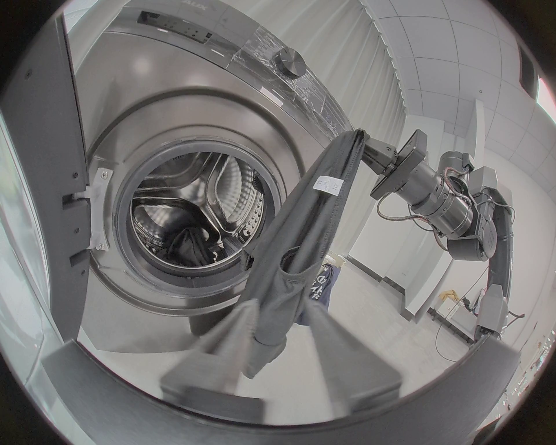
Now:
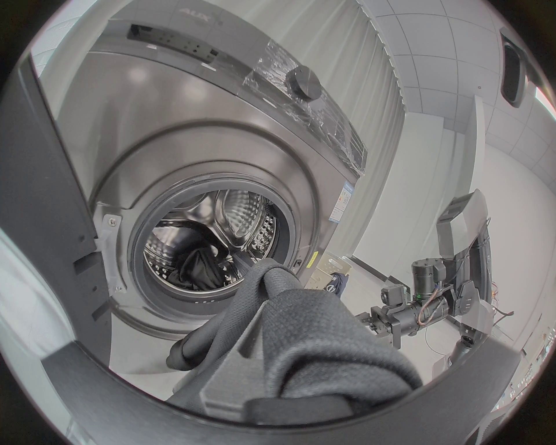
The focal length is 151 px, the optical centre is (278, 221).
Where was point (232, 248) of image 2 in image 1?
[223, 232]
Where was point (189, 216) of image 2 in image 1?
[182, 196]
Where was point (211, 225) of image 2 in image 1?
[203, 207]
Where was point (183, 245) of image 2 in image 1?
[174, 226]
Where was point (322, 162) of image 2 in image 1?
[308, 137]
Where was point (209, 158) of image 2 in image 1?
[197, 122]
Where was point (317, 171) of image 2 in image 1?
[303, 146]
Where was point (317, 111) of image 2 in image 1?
[302, 88]
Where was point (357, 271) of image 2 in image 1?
[352, 270]
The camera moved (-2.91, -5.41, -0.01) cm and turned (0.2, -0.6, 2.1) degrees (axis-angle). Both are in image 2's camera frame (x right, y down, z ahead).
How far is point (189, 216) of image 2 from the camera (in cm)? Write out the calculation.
Match in image 1: (182, 196)
Lens distortion: too large to triangulate
Depth by eye ≈ 45.1 cm
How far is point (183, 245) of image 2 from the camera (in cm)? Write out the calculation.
Match in image 1: (174, 226)
Lens distortion: too large to triangulate
Depth by eye ≈ 47.7 cm
